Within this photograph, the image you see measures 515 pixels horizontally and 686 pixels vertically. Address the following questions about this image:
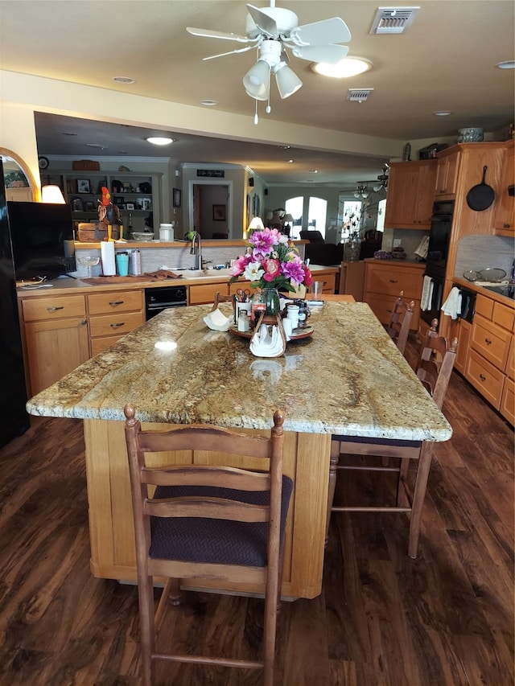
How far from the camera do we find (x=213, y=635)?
1.63 metres

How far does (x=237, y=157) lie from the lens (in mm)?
8930

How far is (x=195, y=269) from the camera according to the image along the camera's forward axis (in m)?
4.82

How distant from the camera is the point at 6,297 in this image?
2816 millimetres

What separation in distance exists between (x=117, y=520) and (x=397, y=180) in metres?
5.60

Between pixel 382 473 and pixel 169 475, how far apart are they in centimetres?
193

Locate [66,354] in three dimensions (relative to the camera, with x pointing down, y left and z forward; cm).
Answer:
(9, 150, 361)

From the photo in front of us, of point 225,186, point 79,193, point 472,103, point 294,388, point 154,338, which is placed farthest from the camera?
point 225,186

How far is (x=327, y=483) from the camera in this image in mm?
1631

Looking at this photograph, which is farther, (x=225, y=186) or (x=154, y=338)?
(x=225, y=186)

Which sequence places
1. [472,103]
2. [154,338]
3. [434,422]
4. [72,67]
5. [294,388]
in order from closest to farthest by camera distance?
[434,422], [294,388], [154,338], [72,67], [472,103]

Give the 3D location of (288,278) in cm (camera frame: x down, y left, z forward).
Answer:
(-30, -14, 213)

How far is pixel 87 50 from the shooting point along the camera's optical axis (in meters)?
2.98

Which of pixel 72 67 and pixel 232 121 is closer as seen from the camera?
pixel 72 67

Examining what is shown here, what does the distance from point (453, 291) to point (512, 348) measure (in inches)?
47.0

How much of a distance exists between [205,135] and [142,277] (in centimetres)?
166

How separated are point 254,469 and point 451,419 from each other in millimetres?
2363

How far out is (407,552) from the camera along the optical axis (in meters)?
2.06

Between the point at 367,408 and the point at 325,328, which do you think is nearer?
the point at 367,408

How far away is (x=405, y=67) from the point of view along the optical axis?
10.2 ft

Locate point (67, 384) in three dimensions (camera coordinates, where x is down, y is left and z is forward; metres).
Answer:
(0.15, 0.66, 1.62)

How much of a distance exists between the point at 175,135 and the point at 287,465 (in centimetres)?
605

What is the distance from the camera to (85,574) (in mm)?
1895
